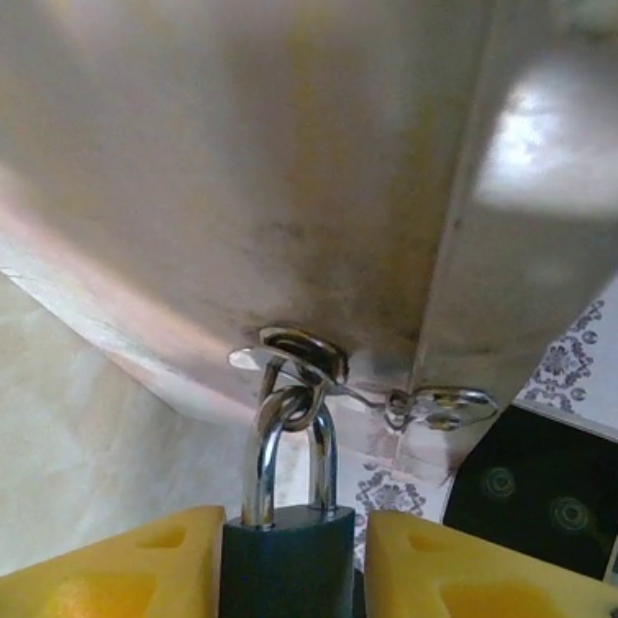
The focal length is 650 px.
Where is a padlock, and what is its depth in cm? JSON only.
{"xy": [287, 566], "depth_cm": 8.1}
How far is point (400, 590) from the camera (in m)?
0.069
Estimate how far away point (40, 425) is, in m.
0.132
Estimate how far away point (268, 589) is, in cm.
7.9
